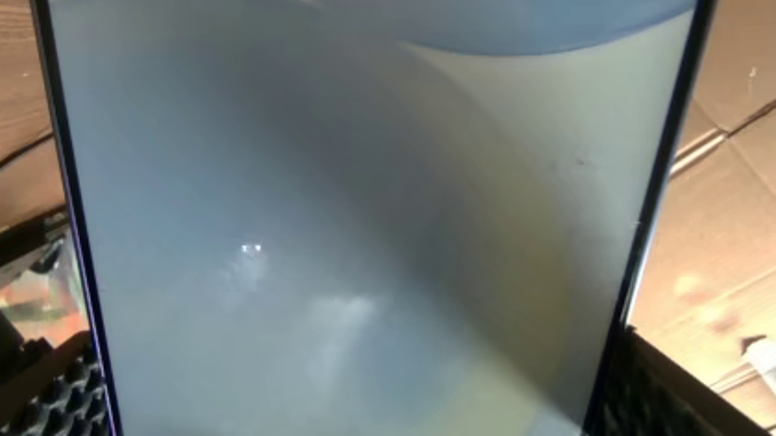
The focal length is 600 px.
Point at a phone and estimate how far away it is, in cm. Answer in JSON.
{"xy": [374, 15], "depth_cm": 6.5}
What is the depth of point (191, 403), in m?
0.088
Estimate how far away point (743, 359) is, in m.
0.840
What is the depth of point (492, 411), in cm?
8.8
